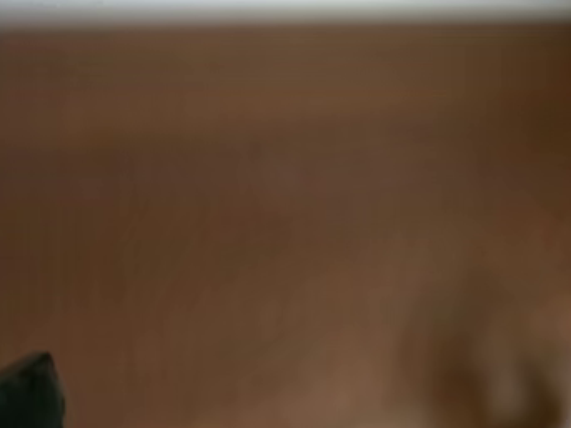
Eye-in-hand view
What is the depth value of point (470, 197), in centimetres?
Answer: 62.2 cm
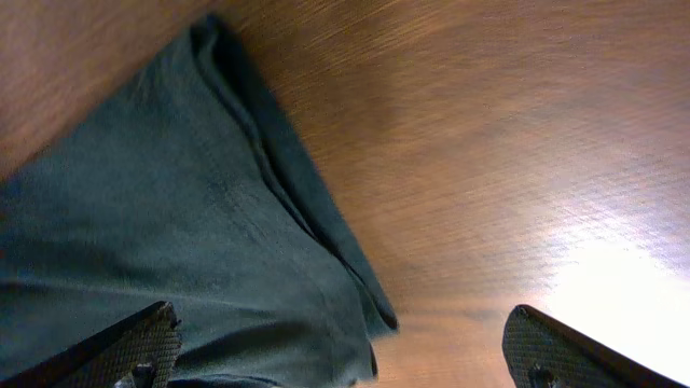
What is the depth value of point (288, 175), in centimetres?
Answer: 16.7 cm
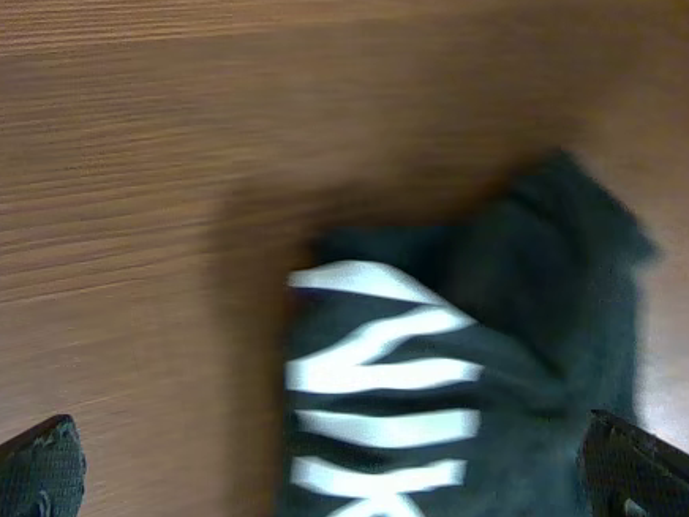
What is the depth value of point (46, 274), in centimetres?
Answer: 23.0 cm
